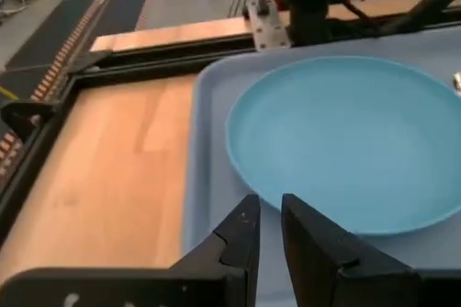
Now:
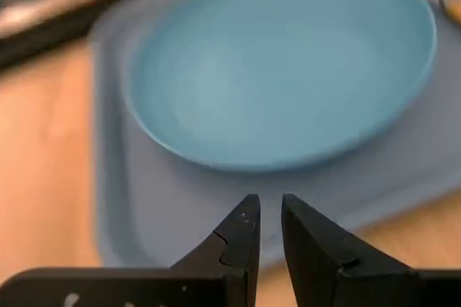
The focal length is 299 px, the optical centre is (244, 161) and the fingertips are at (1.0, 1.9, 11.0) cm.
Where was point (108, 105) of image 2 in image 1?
[201, 139]
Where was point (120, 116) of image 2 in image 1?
[209, 150]
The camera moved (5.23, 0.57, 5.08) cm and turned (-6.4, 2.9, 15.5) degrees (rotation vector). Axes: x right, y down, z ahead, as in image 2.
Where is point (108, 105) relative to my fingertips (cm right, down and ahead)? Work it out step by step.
Same point in image 1: (201, 139)
Lens distortion: small
Corrected for the turn = (201, 139) rotated by (6.4, -2.9, -15.5) degrees = (176, 120)
Shift in x = 176 - 108 = 68 px
Pixels from centre = 176 - 244 = -68 px
Depth = (focal length * move right - pixels from centre * move ahead) / shift = (299 * 5.23 - (-68) * 5.08) / 68 = (1563.77 - (-345.44)) / 68 = 1909.21 / 68 = 28.1 cm
Right of the camera = (x - centre x) * depth / focal length = (108 - 244) * 28.1 / 299 = -12.8 cm
Down from the camera = (y - centre y) * depth / focal length = (105 - 161) * 28.1 / 299 = -5.3 cm
Offset = (right, down, depth) - fingertips = (-12.8, -5.3, 28.1) - (1.0, 1.9, 11.0) = (-13.8, -7.2, 17.1) cm
Between the fingers? no
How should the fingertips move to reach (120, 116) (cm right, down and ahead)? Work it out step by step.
Same point in image 1: (209, 150)
Lens distortion: small
Corrected for the turn = (209, 150) rotated by (6.4, -2.9, -15.5) degrees = (187, 129)
Shift in x = 187 - 120 = 67 px
Pixels from centre = 187 - 244 = -57 px
Depth = (focal length * move right - pixels from centre * move ahead) / shift = (299 * 5.23 - (-57) * 5.08) / 67 = (1563.77 - (-289.56)) / 67 = 1853.33 / 67 = 27.7 cm
Right of the camera = (x - centre x) * depth / focal length = (120 - 244) * 27.7 / 299 = -11.5 cm
Down from the camera = (y - centre y) * depth / focal length = (116 - 161) * 27.7 / 299 = -4.2 cm
Offset = (right, down, depth) - fingertips = (-11.5, -4.2, 27.7) - (1.0, 1.9, 11.0) = (-12.5, -6.1, 16.7) cm
Between the fingers? no
